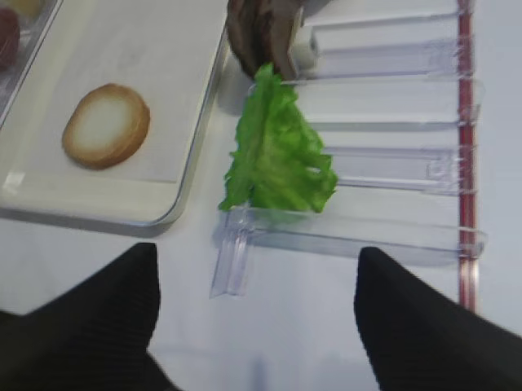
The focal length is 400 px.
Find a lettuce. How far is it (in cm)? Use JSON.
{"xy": [280, 170], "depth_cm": 28.7}
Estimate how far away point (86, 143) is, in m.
0.408
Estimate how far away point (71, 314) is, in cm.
7.6
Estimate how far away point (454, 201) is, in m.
0.295
